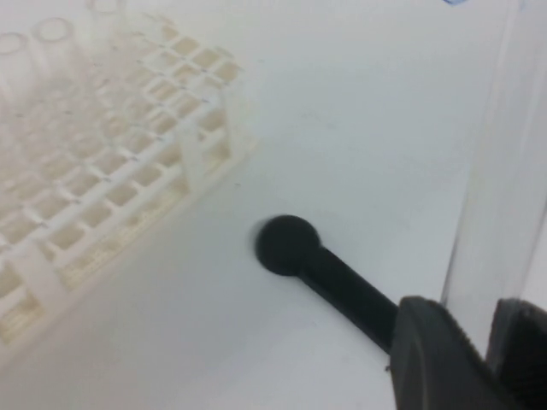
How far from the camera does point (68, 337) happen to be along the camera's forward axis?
1.078ft

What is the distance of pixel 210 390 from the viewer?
0.301 meters

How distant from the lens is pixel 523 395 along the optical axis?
0.253 ft

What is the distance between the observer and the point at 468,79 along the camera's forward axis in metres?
0.461

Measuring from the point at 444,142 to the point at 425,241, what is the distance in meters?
0.101

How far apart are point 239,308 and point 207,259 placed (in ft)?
0.150

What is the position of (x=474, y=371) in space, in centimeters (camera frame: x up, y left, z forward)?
(-2.5, -3.1, 8.2)

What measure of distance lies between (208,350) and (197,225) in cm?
9.8

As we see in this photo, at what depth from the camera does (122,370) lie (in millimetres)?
313

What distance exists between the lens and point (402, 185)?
39.2cm

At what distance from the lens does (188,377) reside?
307 mm

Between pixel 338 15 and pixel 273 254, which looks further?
pixel 338 15

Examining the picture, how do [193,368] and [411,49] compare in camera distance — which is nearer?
[193,368]

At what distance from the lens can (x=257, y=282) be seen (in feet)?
1.146

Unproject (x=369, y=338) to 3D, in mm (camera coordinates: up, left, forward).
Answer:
(-76, -55, 307)

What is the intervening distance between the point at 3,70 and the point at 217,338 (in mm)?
243

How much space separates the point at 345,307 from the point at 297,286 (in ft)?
0.144

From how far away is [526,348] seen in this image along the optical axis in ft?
0.304

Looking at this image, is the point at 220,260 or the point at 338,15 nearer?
the point at 220,260

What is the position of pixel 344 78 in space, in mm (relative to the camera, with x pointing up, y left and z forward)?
(122, -63, 482)
